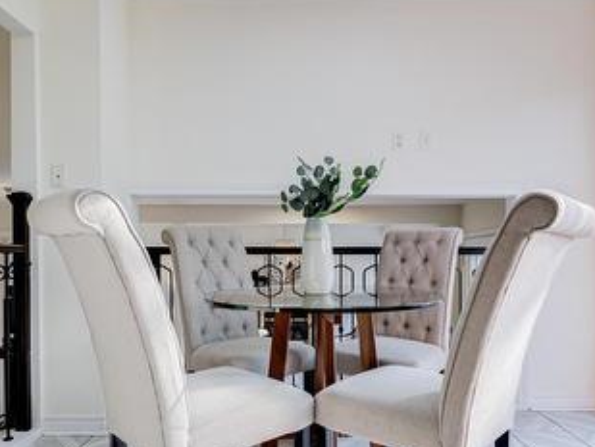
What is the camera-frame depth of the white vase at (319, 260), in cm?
224.1
